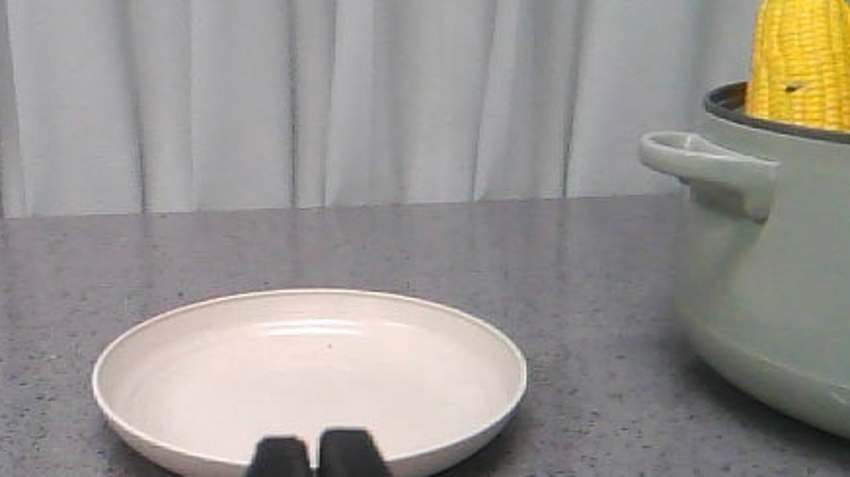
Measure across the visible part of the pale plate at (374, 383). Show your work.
Actual size ~ 18.9 cm
Edges: (96, 396), (525, 377)
Size in pixels = sqrt((525 - 96)**2 + (396 - 377)**2) = 429 px
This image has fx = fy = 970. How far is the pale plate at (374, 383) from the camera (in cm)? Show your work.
Distance = focal length * actual size / size in pixels = 970 * 18.9 / 429 = 42.7 cm
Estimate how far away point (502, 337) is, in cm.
46.7
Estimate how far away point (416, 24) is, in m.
0.813
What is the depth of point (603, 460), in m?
0.411
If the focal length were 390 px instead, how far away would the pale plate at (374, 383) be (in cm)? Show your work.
Distance = focal length * actual size / size in pixels = 390 * 18.9 / 429 = 17.2 cm
